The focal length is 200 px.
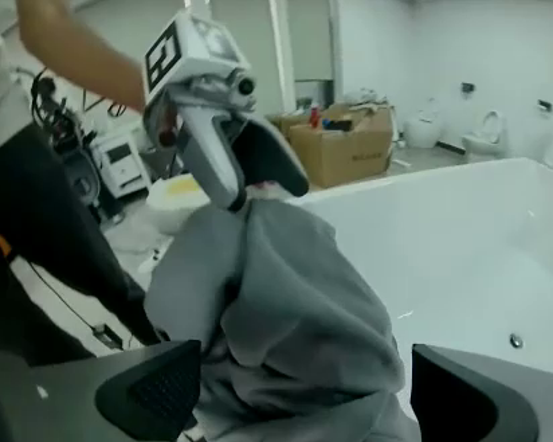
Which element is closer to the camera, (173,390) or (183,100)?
(173,390)

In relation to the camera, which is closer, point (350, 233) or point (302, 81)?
point (350, 233)

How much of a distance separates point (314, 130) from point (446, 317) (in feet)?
5.07

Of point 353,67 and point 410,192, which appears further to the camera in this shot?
point 353,67

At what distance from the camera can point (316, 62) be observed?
2.62 m

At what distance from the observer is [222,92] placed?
6.98 inches

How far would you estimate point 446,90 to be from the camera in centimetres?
228.7

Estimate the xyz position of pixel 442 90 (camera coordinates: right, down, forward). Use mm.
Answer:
(2495, -2165, 2351)

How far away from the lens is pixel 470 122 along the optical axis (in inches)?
82.16

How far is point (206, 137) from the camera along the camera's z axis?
14.6 cm

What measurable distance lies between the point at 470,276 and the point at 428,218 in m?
0.48

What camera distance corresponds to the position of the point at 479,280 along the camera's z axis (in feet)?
1.88

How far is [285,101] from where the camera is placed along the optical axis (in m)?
2.68

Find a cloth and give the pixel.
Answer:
(286, 356)

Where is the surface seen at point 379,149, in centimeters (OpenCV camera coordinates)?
(89.7, -66.0, 165.5)

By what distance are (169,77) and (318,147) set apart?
152.4 cm

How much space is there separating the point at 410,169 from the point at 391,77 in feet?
7.30

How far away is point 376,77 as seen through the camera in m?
2.79
